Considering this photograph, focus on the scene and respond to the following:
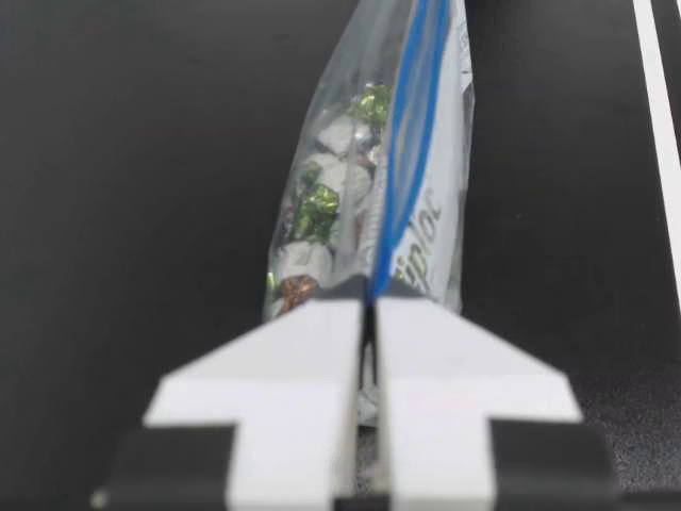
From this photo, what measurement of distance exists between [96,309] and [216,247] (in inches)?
2.23

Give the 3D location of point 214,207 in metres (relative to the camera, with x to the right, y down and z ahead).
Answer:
(-0.069, -0.021, 0.317)

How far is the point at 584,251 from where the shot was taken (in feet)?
1.05

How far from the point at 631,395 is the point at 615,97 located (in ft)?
0.60

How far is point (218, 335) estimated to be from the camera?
28.0cm

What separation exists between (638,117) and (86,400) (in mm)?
313

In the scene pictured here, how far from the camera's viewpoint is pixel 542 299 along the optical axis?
302 millimetres

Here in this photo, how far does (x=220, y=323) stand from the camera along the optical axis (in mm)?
283

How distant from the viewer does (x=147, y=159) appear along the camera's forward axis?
0.33 m

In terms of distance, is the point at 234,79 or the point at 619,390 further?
the point at 234,79

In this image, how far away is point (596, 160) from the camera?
35.4 cm

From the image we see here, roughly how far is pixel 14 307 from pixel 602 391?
24.6 cm

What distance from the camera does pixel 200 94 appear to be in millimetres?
359

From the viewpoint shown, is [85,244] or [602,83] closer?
[85,244]

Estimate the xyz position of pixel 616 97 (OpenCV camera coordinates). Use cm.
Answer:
(14.4, -8.7, 38.2)

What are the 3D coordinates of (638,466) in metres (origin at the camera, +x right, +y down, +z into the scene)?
(0.107, 0.083, 0.262)

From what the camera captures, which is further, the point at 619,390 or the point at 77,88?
the point at 77,88

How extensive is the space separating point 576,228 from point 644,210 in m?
0.04

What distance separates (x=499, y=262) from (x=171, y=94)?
191 mm

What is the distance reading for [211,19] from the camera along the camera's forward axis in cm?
39.4

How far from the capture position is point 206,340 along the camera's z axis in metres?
0.28
